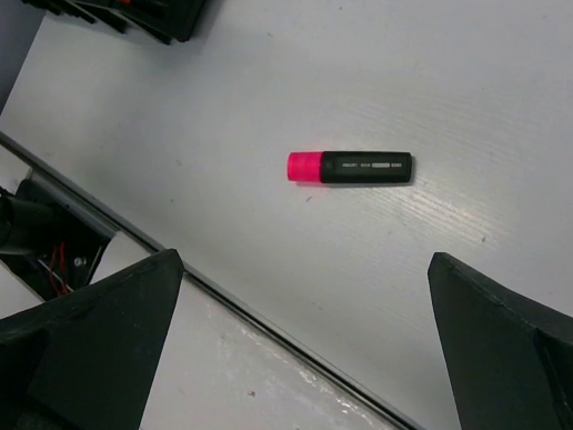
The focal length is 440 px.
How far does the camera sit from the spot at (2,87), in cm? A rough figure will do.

70 cm

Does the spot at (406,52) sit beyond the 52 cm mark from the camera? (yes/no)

No

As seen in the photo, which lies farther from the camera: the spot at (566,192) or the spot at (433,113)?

The spot at (433,113)

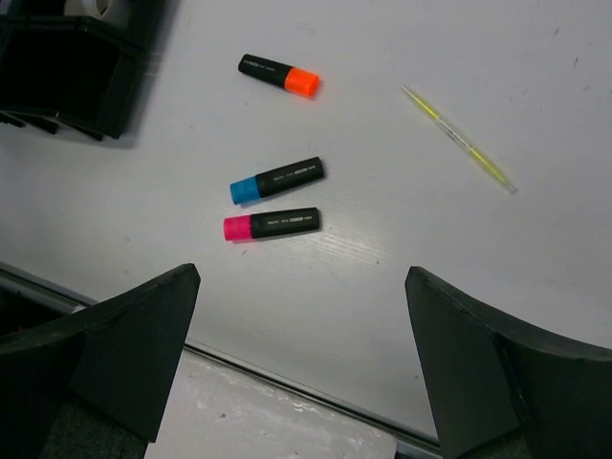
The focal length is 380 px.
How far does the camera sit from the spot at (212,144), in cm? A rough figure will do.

45 cm

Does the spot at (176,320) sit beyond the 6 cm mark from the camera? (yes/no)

Yes

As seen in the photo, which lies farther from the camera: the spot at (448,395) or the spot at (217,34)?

The spot at (217,34)

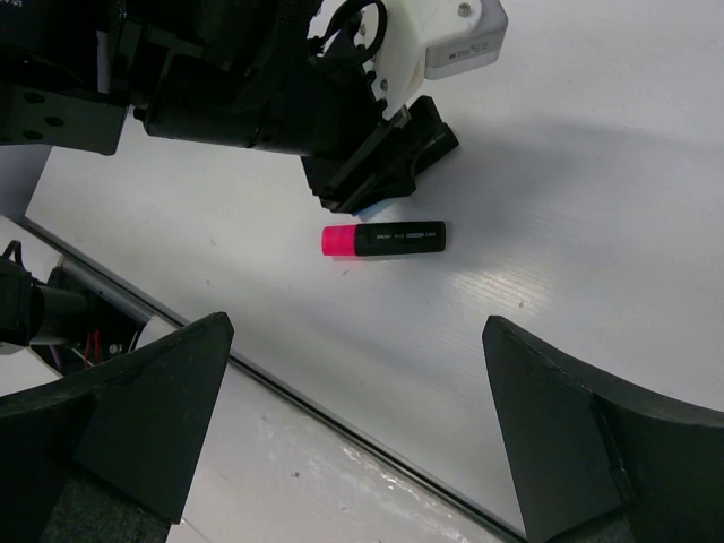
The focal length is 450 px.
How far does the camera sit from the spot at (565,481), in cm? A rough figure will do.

9 cm

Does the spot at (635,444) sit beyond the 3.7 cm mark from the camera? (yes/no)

Yes

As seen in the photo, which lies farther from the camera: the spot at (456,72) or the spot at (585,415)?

The spot at (456,72)

